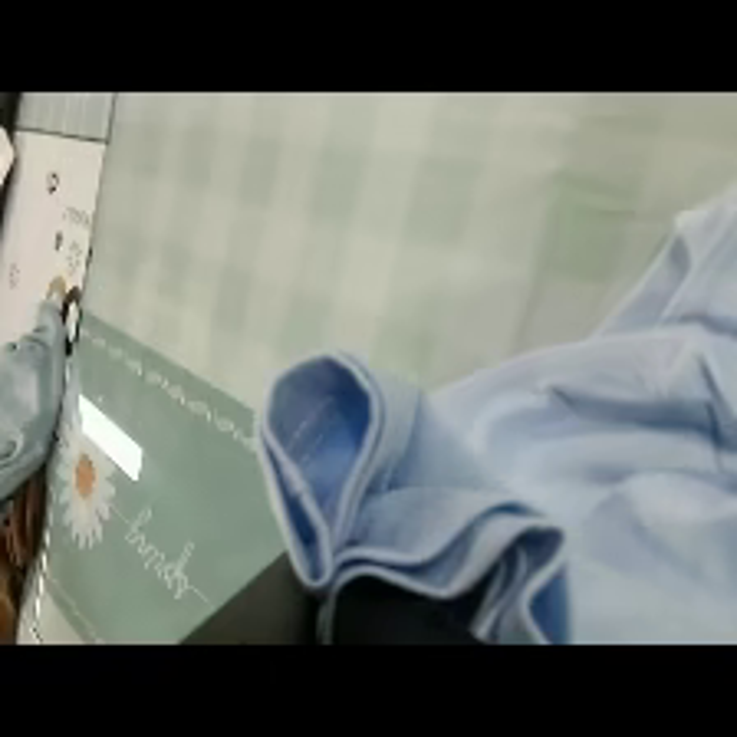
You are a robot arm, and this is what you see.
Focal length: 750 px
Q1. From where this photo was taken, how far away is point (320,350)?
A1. 42.9 cm

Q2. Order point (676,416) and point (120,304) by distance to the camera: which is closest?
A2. point (676,416)

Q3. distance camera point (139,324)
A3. 61.1 cm

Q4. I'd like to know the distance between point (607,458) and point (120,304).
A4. 47.8 cm

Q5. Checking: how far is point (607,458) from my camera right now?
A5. 26.5 cm

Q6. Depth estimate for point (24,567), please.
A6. 78.2 cm

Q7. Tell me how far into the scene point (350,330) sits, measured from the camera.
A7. 41.0 cm

